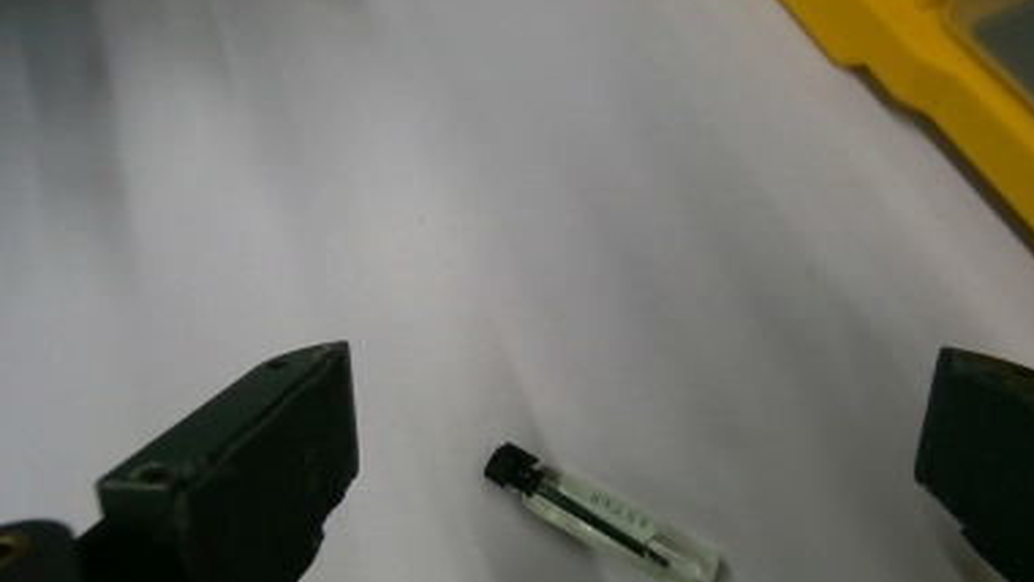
Horizontal centring requires the yellow organiser at pixel (1024, 66) to move toward the left.
The side of the image the vial must move toward to reach the yellow organiser at pixel (1024, 66) is the right.
Vertical direction of the yellow organiser at pixel (1024, 66) from the vial in the frame: up
